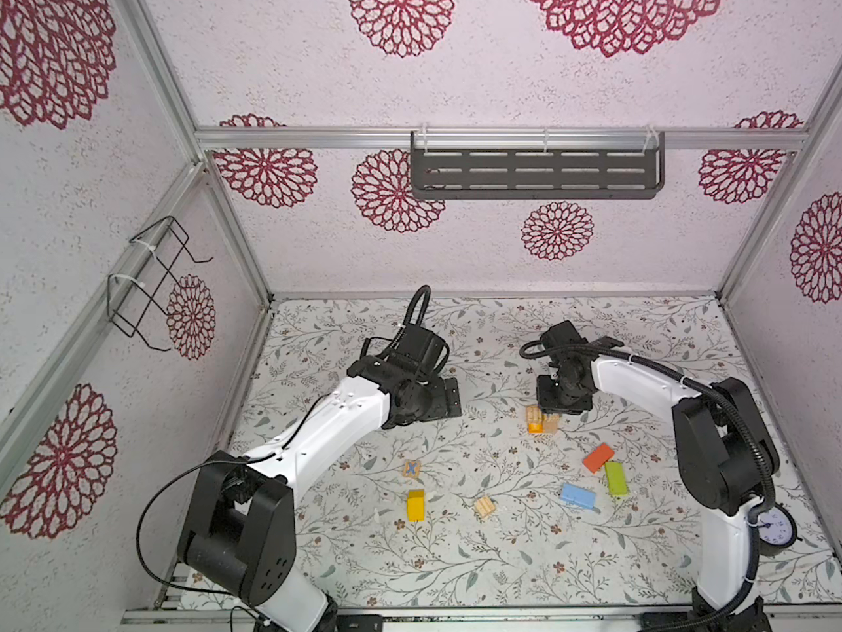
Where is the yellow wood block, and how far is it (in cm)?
(416, 500), 88.4 cm
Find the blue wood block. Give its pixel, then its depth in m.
(571, 494), 0.902 m
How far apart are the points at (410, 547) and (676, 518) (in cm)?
48.0
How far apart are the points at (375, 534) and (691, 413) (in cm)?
58.9
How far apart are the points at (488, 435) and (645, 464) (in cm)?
31.2
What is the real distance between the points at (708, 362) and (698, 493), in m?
0.620
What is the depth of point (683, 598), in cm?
80.0
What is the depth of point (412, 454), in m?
0.964
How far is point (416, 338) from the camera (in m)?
0.697
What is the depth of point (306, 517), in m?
0.886
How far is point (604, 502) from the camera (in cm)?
90.2
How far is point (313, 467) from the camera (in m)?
0.505
